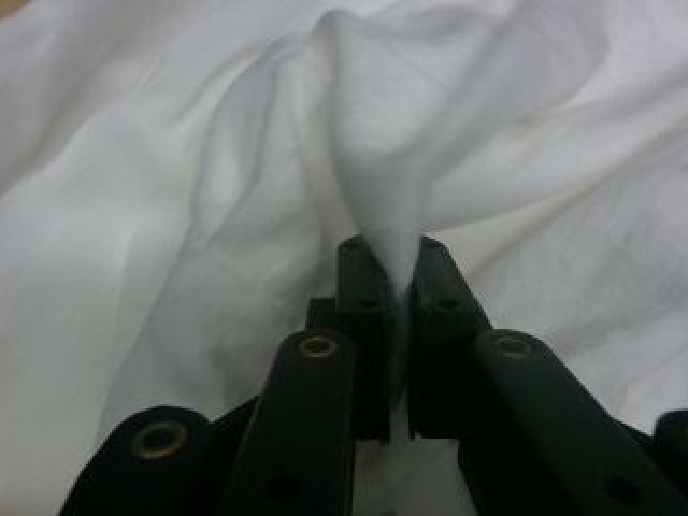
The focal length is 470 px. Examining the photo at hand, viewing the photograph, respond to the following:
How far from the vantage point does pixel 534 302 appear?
0.459 feet

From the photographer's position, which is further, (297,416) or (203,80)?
(203,80)

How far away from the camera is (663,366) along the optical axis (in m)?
0.13

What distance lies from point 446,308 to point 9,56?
0.764 ft

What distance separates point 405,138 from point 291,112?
0.05 metres

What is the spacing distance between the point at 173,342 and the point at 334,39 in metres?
0.15

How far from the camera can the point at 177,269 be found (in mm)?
157

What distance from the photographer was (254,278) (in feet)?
0.49

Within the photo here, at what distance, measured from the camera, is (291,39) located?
0.21 metres

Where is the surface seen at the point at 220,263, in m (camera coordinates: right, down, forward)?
(-0.041, 0.002, 0.155)

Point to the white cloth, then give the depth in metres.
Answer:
(104, 216), 0.173 metres

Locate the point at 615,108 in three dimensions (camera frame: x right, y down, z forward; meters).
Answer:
(0.111, -0.061, 0.189)

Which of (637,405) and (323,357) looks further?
(637,405)

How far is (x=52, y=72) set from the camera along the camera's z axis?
207mm

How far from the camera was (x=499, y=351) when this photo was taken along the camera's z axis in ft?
0.24

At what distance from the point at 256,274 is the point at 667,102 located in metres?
0.18

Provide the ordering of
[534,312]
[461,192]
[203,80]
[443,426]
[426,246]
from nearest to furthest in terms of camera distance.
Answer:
[443,426], [426,246], [534,312], [461,192], [203,80]

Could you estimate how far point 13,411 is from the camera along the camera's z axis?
0.14m
